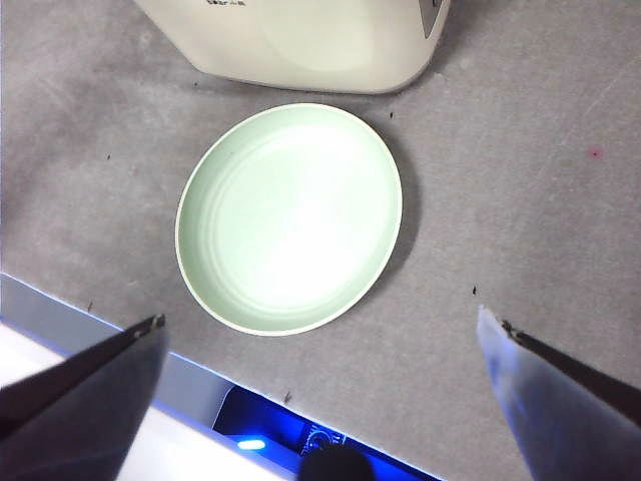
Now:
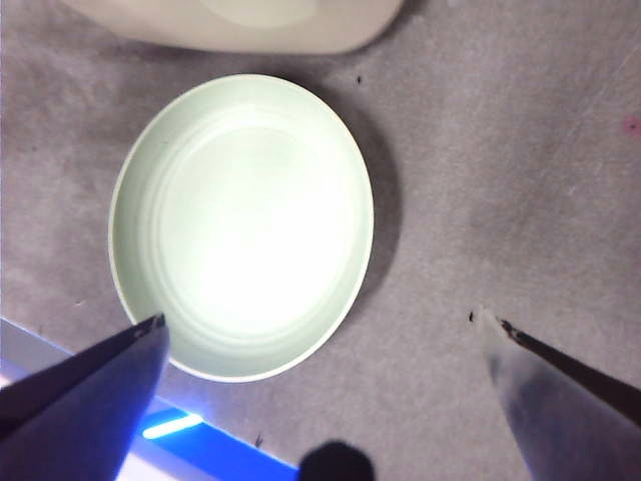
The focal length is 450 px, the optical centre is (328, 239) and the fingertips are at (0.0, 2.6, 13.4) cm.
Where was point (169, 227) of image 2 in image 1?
[226, 219]
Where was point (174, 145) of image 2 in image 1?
[238, 156]
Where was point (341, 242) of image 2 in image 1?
[371, 232]
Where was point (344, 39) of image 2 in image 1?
[382, 83]
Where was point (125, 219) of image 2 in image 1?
[192, 209]
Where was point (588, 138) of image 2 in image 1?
[563, 161]
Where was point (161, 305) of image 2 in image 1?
[213, 280]
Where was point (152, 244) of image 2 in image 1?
[209, 232]
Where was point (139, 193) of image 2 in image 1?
[207, 189]
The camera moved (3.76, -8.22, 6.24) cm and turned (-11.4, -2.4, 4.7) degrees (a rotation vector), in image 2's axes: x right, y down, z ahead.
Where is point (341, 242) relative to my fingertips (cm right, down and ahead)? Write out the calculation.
Match in image 1: (371, 232)
Lens distortion: small
Corrected for the turn = (371, 232) rotated by (11.4, 2.4, -4.7) degrees = (387, 136)
Disparity in y = 136 - 242 = -106 px
Pixels from centre = 136 - 239 = -103 px
Depth = (focal length * move down - pixels from centre * move ahead) / disparity = (450 * (-8.22) - (-103) * 6.24) / (-106) = (-3699 - (-642.72)) / (-106) = -3056.28 / (-106) = 28.8 cm
Right of the camera = (x - centre x) * depth / focal length = (341 - 328) * 28.8 / 450 = 0.8 cm
Down from the camera = (y - centre y) * depth / focal length = (242 - 239) * 28.8 / 450 = 0.2 cm
From the fingertips = (right, down, depth) - fingertips = (0.8, 0.2, 28.8) - (0.0, 2.6, 13.4) = (0.8, -2.4, 15.4) cm
Between the fingers? no
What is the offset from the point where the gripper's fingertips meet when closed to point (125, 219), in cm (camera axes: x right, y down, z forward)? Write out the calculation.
Match in image 1: (192, 209)
Lens distortion: small
Corrected for the turn = (192, 209) rotated by (11.4, 2.4, -4.7) degrees = (203, 129)
Disparity in y = 129 - 219 = -90 px
Pixels from centre = 129 - 239 = -110 px
Depth = (focal length * move down - pixels from centre * move ahead) / disparity = (450 * (-8.22) - (-110) * 6.24) / (-90) = (-3699 - (-686.4)) / (-90) = -3012.6 / (-90) = 33.5 cm
Right of the camera: about -14.9 cm
Down from the camera: about -1.4 cm
From the fingertips = (right, down, depth) - fingertips = (-14.9, -1.4, 33.5) - (0.0, 2.6, 13.4) = (-14.9, -4.0, 20.1) cm
Between the fingers? no
